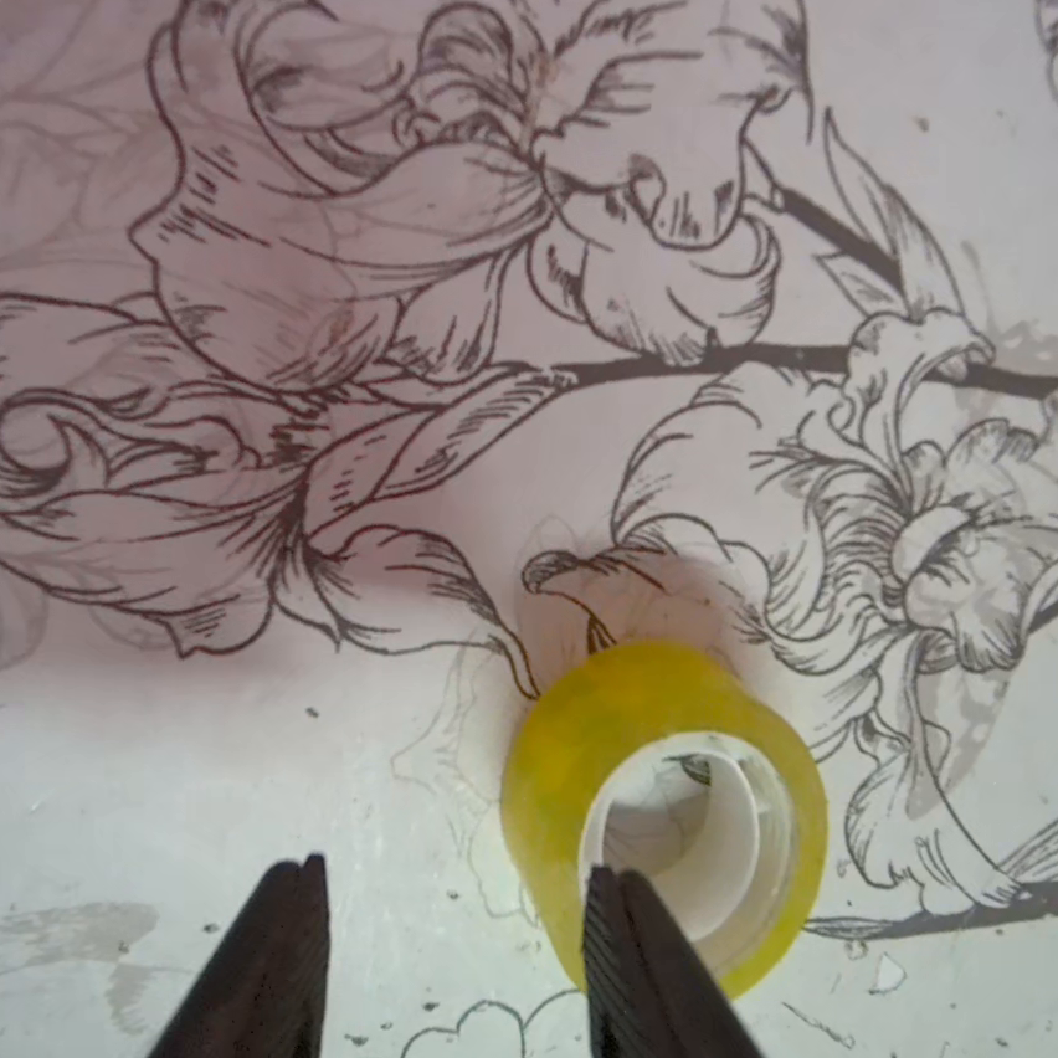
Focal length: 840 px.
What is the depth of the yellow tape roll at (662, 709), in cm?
12.2
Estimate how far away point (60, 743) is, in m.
0.115
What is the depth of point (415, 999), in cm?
13.4
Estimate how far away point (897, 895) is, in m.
0.153
